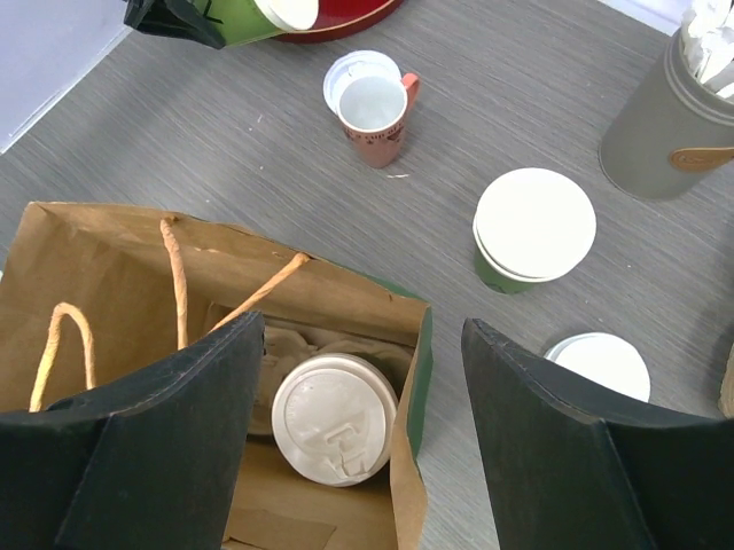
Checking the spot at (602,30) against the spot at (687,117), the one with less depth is the spot at (687,117).
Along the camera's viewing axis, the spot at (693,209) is 45.6 centimetres out.
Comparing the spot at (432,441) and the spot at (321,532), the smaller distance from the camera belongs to the spot at (321,532).
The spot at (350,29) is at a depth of 54.7 centimetres.
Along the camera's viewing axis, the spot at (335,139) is 52.3 centimetres out.
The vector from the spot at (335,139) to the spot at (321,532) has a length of 42.2 centimetres.
